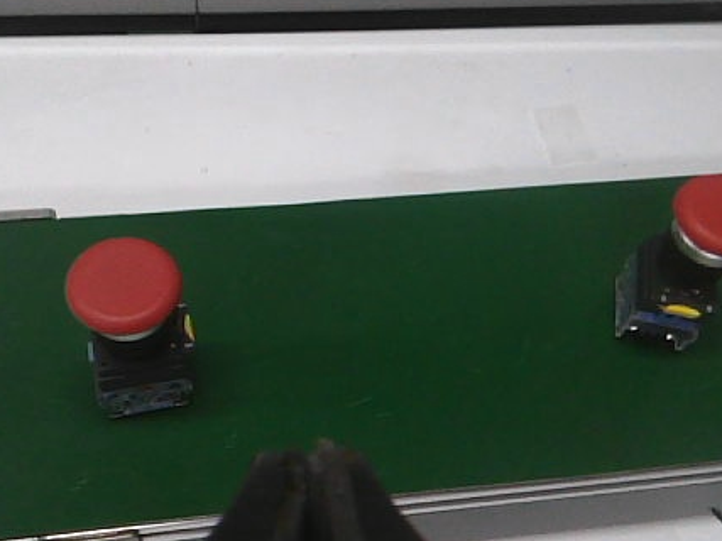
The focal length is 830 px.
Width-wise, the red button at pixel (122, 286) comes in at 0.039 metres.
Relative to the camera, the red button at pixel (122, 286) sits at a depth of 0.284 metres.
